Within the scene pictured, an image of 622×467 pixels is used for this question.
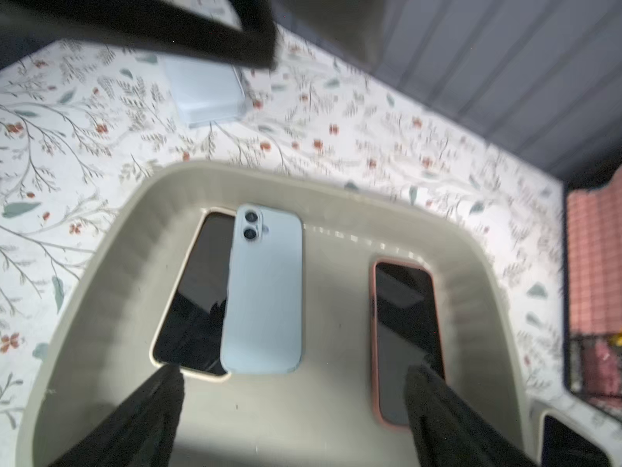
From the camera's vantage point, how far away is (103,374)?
0.672 feet

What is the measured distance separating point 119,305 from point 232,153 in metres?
0.208

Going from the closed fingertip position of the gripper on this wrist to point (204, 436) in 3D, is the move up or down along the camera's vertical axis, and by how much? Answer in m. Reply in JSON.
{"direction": "down", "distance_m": 0.107}

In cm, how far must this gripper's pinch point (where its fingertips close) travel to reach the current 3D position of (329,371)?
17.7

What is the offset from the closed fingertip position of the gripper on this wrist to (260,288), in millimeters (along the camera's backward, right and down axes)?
(-173, -48, 4)

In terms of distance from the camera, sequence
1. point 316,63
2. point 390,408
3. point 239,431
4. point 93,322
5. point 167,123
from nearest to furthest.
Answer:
point 93,322 < point 239,431 < point 390,408 < point 167,123 < point 316,63

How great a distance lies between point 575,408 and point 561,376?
0.028m

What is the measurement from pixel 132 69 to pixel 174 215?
0.258m

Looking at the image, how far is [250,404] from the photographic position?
0.753 feet

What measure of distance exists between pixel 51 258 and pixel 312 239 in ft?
0.870

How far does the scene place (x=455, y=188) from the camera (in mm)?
400

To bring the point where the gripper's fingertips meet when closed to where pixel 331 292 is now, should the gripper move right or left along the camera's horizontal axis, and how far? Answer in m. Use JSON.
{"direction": "right", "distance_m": 0.026}

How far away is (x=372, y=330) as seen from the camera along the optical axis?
10.99 inches

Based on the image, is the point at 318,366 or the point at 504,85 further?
the point at 504,85

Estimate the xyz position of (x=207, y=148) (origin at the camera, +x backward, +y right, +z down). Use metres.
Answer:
(-0.335, -0.137, -0.104)

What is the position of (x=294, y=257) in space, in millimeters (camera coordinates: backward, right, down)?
(-289, -19, 25)

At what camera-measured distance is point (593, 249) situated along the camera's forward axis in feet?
1.156

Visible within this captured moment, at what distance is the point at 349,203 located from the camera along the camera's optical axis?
0.266 metres

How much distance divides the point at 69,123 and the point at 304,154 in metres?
0.298

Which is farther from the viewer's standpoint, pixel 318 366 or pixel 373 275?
pixel 373 275

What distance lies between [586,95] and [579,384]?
1.094 ft

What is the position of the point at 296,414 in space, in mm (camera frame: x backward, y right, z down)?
(-235, -14, 150)

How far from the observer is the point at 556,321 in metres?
0.341

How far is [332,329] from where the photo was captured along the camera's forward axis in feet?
0.894

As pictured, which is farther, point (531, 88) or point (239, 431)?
point (531, 88)

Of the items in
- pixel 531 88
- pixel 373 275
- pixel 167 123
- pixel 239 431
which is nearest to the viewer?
pixel 239 431

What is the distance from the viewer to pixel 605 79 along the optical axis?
0.342 metres
